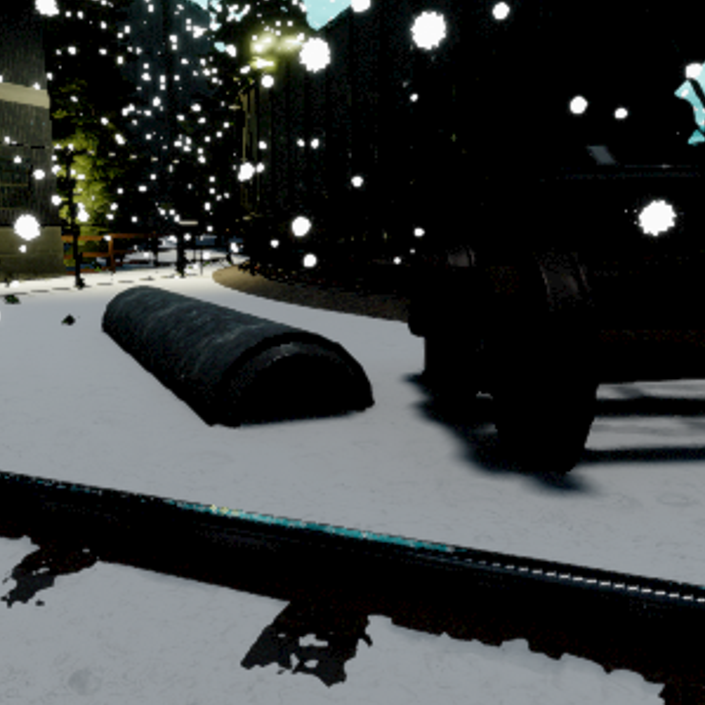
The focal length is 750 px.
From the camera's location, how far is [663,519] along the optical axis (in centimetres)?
285

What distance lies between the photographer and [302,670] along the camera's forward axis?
5.25 ft

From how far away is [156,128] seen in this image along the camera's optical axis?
1589 inches

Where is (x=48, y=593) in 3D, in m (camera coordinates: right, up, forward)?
(-0.83, -0.66, 1.90)

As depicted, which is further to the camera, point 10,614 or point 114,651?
point 10,614

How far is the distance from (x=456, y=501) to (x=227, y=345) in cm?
206

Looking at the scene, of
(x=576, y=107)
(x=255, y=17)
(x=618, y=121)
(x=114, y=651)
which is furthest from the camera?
(x=255, y=17)

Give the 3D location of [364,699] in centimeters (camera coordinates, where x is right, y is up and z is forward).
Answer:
(2, -71, 149)

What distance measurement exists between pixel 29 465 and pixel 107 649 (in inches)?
69.7

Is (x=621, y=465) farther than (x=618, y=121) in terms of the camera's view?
No

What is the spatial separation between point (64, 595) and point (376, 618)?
839 mm

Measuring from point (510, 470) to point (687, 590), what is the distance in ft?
5.97

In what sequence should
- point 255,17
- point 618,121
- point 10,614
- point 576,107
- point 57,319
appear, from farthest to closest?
point 255,17 → point 57,319 → point 618,121 → point 576,107 → point 10,614

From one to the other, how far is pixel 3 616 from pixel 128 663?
40 centimetres

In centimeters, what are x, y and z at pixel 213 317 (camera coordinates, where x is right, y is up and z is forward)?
(-105, 24, 552)

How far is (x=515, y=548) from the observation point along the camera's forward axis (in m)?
2.35

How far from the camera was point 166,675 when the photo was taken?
154 cm

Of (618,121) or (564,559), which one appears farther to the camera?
(618,121)

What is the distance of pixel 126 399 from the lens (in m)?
4.96

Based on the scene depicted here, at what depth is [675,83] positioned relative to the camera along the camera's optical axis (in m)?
10.5

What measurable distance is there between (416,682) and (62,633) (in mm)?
856

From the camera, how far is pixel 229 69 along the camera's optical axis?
37428mm

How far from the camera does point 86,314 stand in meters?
11.2
